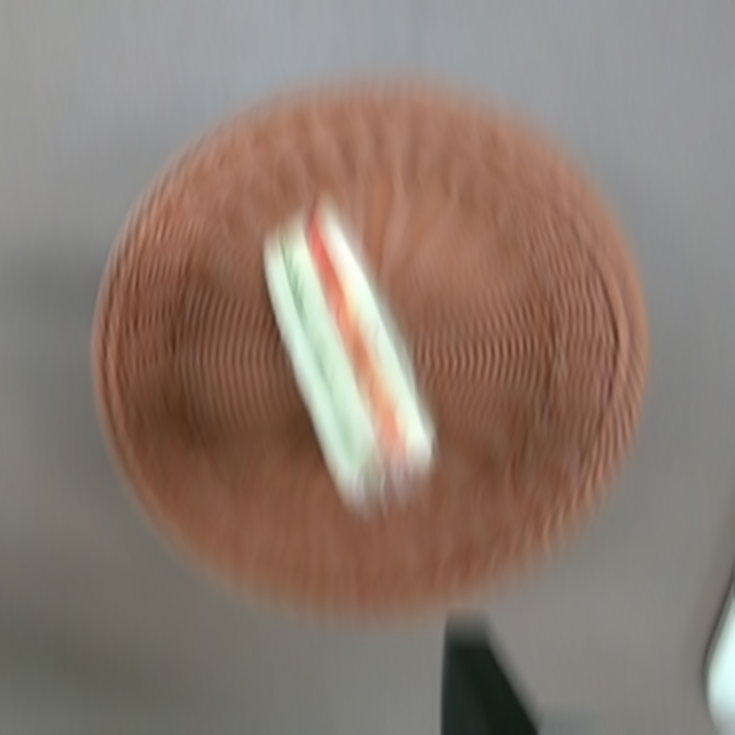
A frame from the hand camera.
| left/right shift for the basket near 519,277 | Right 15.6 centimetres |
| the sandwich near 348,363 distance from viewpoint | 39.8 centimetres |
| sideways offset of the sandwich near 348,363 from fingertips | Right 5.2 centimetres |
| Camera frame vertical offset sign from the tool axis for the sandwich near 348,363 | Up |
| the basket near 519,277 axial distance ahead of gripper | 31.7 centimetres |
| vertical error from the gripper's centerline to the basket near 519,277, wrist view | Up 5.5 centimetres |
